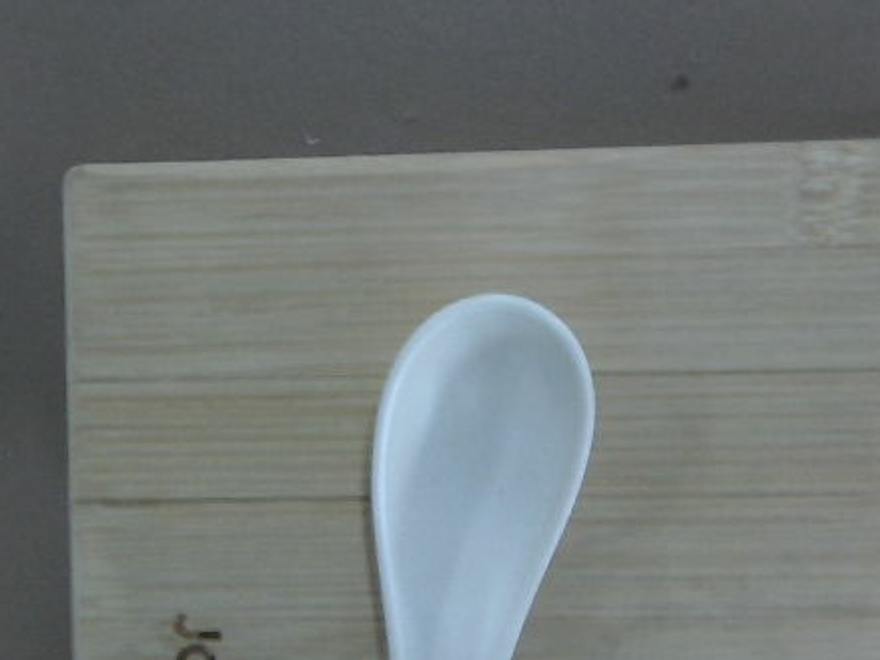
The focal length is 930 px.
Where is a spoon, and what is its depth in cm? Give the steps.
Position in the image: (486, 422)
Endpoints: (371, 489), (578, 489)
Span in pixels = 578 − 371 = 207 px
Actual span ≈ 3.8 cm
Distance = focal length × actual span / span in pixels = 930 × 3.8 / 207 = 17.1 cm
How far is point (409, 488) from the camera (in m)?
0.17
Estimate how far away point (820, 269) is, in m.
0.17
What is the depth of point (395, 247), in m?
0.17
